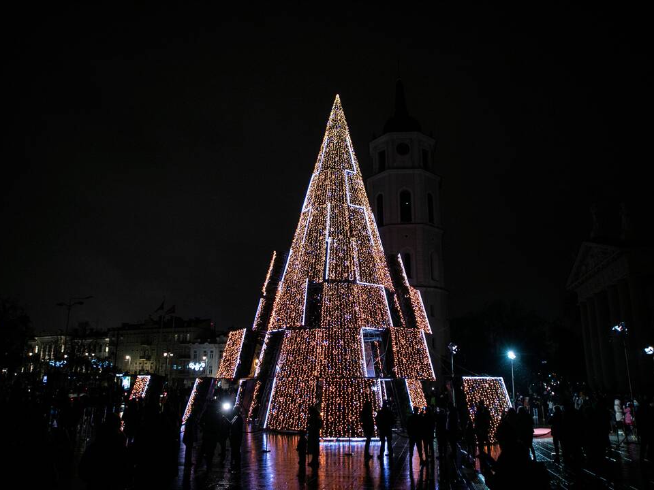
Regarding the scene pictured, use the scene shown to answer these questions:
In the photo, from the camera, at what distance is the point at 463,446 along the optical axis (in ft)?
59.9

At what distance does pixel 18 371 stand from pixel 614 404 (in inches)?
2782

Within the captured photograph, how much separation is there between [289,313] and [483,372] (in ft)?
143

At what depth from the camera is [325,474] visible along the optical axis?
11.3 meters

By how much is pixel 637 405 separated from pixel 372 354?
991 centimetres

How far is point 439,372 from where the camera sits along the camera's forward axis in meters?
48.5

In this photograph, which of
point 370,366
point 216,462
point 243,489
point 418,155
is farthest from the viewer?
point 418,155

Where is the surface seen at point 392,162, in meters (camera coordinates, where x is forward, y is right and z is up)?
(53.43, 6.72, 8.45)

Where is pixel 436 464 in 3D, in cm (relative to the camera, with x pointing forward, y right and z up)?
(1312, 274, -551)

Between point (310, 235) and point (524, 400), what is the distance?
1491 cm

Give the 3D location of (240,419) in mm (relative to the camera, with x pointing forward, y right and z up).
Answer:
(11939, -1966, -3987)

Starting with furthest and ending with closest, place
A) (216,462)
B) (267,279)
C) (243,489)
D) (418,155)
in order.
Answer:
(418,155), (267,279), (216,462), (243,489)

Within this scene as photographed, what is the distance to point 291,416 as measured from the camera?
669 inches

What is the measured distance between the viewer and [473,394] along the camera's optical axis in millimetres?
17215

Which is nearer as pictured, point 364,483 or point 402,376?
point 364,483

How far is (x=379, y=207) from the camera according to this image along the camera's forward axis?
53.4 metres

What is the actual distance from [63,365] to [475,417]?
5525 cm

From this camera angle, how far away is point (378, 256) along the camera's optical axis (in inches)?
778

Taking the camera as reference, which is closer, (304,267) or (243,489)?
(243,489)

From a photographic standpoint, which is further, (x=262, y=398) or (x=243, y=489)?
(x=262, y=398)

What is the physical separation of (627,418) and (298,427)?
43.1 ft

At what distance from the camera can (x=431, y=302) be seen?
48993mm

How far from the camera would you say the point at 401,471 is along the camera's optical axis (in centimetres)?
1180
